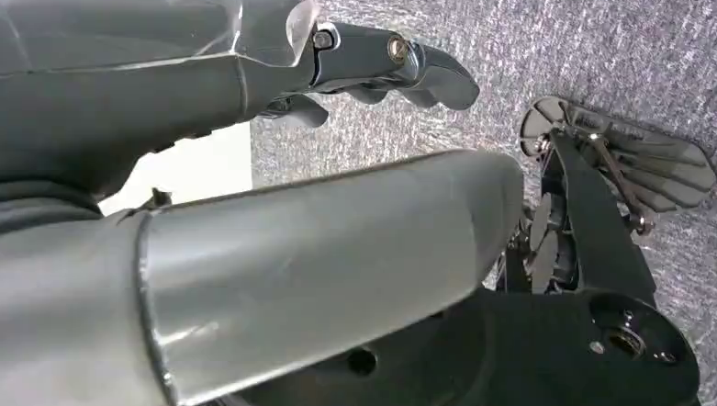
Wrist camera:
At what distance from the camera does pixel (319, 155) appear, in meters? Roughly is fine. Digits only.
0.99
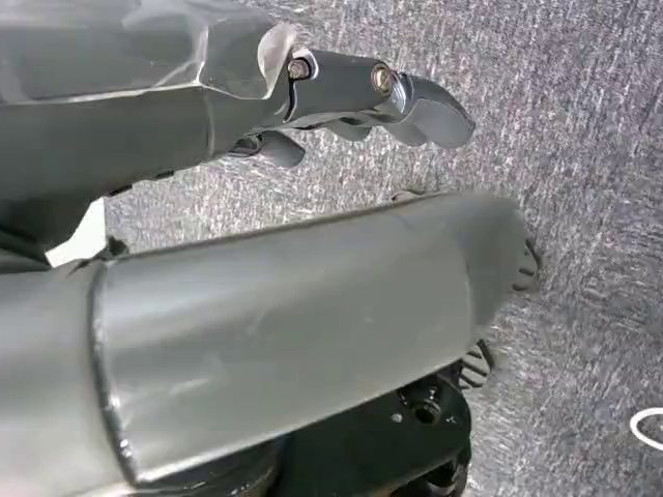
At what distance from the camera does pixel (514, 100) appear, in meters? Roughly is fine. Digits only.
0.57
